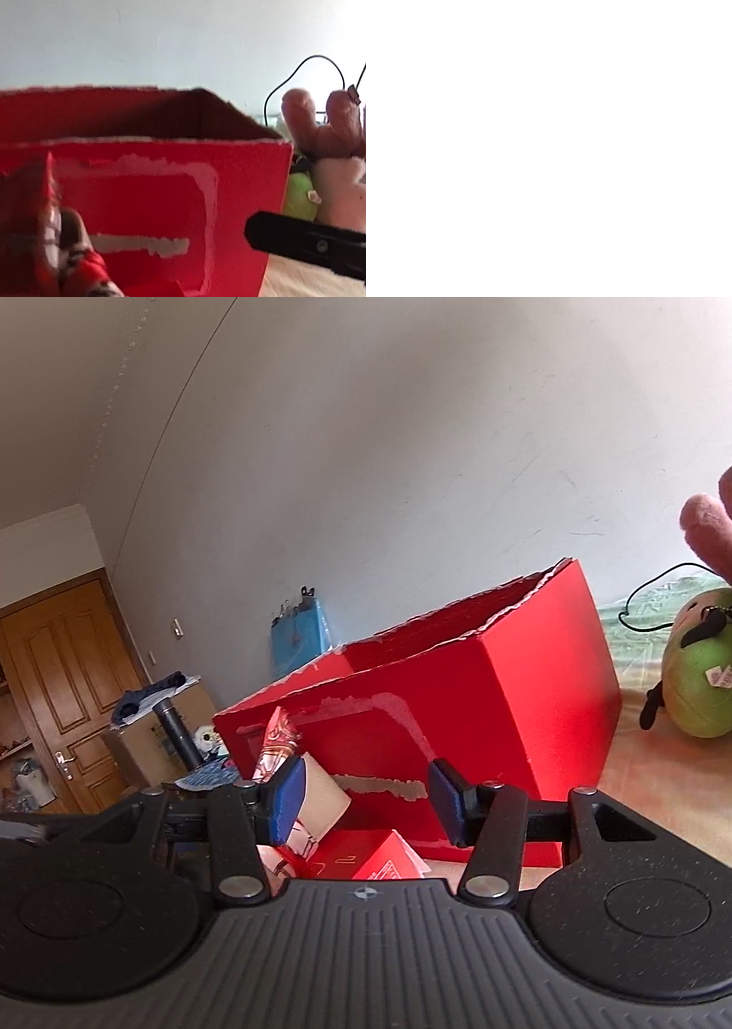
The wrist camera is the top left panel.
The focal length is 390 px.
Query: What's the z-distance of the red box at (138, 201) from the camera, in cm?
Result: About 23.0 centimeters.
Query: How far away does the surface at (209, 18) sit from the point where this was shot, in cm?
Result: About 75.5 centimeters.
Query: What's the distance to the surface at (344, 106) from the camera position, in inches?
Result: About 14.2 inches.
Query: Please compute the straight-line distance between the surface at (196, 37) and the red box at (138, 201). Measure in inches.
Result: About 23.4 inches.
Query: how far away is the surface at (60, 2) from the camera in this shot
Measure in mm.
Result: About 689 millimeters.
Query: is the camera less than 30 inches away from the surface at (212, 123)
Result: Yes.
